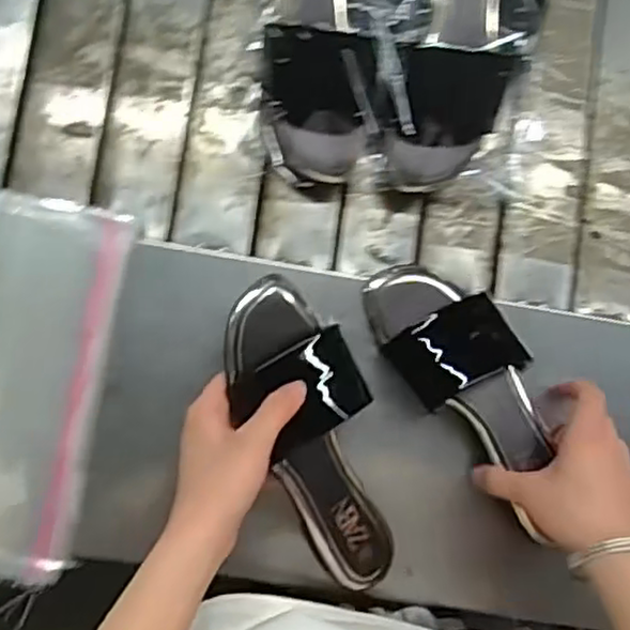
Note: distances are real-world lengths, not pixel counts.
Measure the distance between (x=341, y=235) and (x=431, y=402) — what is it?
0.152 m

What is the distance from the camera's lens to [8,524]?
0.513 metres

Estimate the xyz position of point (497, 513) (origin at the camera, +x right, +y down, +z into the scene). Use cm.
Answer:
(13.8, 15.0, 56.6)

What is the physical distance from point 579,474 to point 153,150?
1.282 feet

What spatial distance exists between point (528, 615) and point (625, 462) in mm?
134

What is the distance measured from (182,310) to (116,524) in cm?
16.4

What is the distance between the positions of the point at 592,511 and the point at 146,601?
0.281m

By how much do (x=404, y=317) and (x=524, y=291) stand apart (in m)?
0.121

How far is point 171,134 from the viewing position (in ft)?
1.877

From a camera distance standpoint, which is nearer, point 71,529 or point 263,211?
point 71,529

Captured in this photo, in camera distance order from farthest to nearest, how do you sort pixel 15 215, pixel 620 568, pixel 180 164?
pixel 180 164, pixel 15 215, pixel 620 568

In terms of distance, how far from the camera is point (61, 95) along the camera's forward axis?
56.5 cm

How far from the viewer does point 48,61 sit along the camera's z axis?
0.565 m

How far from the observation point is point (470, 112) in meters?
0.542

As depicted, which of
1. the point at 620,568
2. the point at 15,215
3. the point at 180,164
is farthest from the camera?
the point at 180,164

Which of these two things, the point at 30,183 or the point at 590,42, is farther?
the point at 590,42

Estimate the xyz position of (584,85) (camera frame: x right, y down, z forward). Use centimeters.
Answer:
(23.1, -19.7, 62.2)

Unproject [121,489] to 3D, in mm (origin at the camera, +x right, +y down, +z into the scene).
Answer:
(-144, 129, 542)

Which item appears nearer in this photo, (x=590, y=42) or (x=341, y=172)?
(x=341, y=172)

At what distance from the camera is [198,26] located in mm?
579

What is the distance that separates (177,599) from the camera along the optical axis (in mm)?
399

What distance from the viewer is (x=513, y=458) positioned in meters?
0.543

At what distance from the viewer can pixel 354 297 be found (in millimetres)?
567
